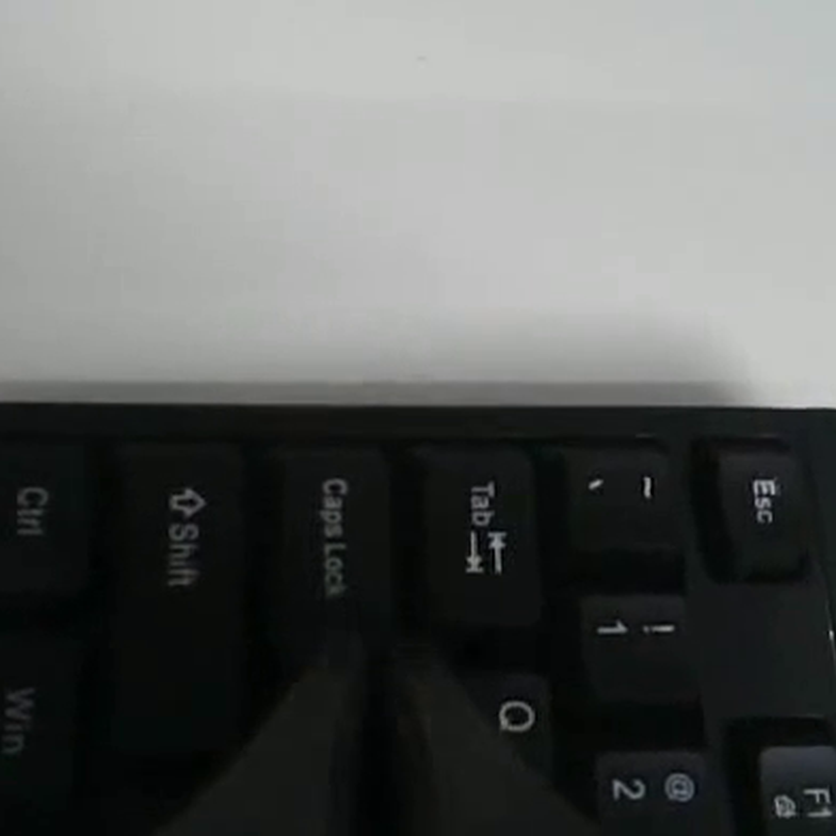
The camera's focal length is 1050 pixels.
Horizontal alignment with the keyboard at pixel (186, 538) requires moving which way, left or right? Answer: left
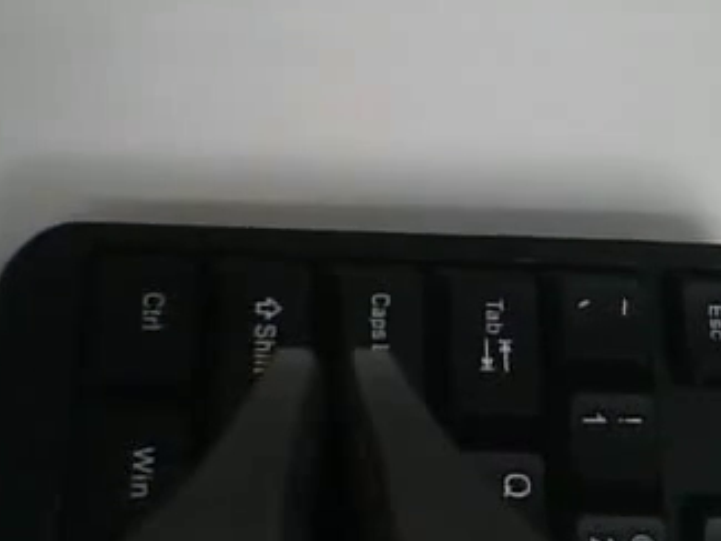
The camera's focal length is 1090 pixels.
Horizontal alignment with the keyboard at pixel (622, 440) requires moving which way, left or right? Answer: right
